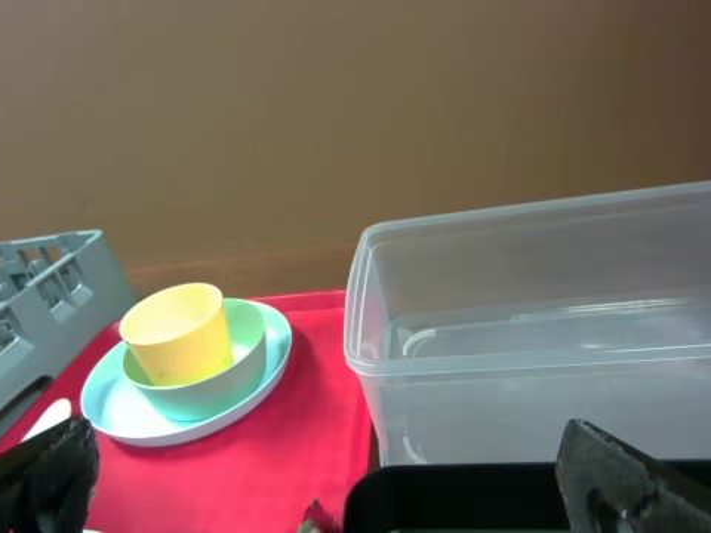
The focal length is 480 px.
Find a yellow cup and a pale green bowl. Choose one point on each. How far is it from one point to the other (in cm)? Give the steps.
Yellow cup: pixel (175, 333), depth ≈ 34.1 cm
Pale green bowl: pixel (199, 400), depth ≈ 34.6 cm
Difference in the image plane ≈ 5.1 cm
Depth difference = 34.6 - 34.1 = 0.5 cm
Distance = √(difference in the image plane² + depth difference²) = √(5.1² + 0.5²) = 5.1 cm
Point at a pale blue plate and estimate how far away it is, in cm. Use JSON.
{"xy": [122, 415], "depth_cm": 38.9}
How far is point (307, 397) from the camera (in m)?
0.375
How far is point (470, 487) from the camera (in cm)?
24.8
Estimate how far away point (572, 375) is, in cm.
22.1
